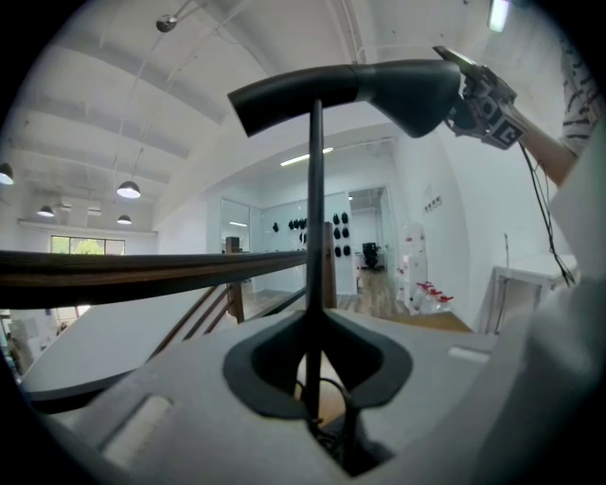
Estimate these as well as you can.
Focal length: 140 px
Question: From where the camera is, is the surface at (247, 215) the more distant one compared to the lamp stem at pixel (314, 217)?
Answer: Yep.

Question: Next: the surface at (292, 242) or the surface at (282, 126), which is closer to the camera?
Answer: The surface at (282, 126).

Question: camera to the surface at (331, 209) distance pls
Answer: 3.43 m.

